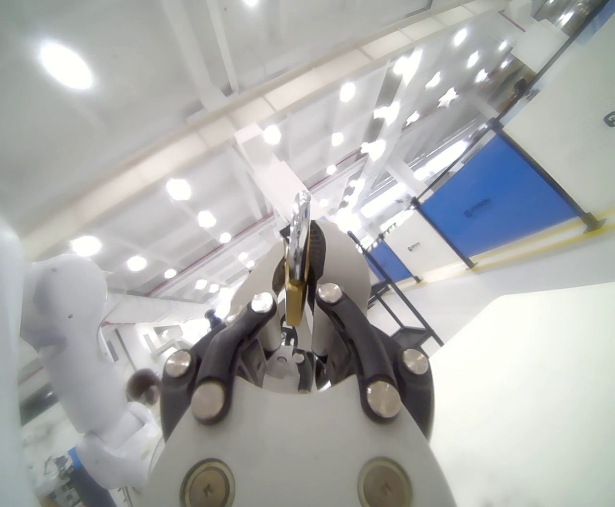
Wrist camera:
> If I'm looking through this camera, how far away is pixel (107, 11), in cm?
That's 173.7 centimetres.
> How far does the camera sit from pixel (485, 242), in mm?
The depth is 2620 millimetres.
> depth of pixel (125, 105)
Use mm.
It's 2346 millimetres away.
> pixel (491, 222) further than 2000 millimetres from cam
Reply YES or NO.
YES.
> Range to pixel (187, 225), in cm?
Around 398.3 centimetres.
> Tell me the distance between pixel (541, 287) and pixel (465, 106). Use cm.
Estimated: 527.5 centimetres.
